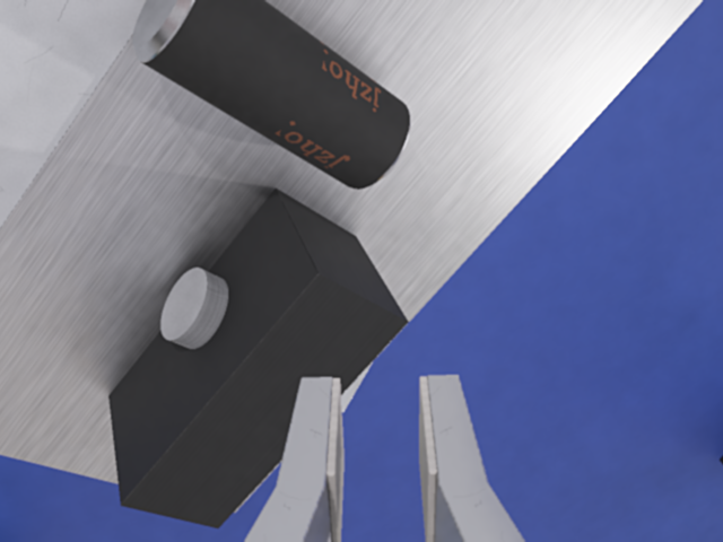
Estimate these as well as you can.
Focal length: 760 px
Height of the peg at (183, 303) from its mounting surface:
0.014m
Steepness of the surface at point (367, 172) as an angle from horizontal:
21 deg
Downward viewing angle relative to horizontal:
49 deg
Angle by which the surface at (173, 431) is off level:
89 deg
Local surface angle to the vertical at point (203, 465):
90 deg
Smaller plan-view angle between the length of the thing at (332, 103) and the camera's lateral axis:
40 deg
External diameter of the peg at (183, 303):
0.043m
